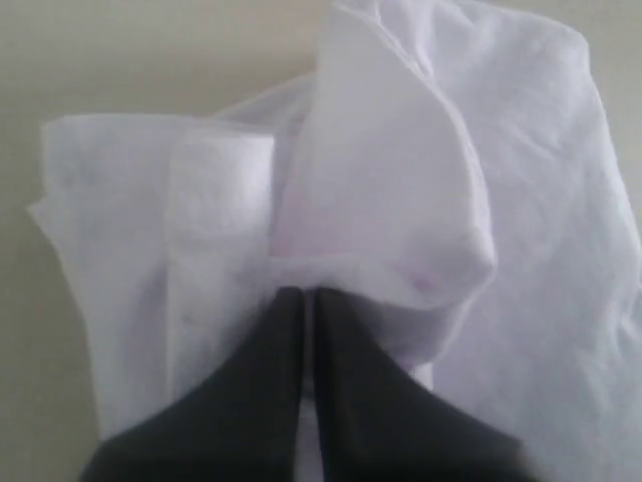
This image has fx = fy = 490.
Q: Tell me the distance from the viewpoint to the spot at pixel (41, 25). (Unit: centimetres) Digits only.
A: 21.2
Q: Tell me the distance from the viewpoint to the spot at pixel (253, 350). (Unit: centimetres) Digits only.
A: 8.6
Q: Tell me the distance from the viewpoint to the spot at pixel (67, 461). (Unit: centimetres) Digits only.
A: 17.9
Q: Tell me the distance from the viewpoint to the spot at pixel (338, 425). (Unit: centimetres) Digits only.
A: 6.7
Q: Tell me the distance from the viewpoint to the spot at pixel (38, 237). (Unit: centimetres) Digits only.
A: 19.2
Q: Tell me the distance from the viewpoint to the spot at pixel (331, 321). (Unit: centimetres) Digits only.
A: 9.8
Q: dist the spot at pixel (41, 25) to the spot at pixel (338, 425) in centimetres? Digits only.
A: 21.9
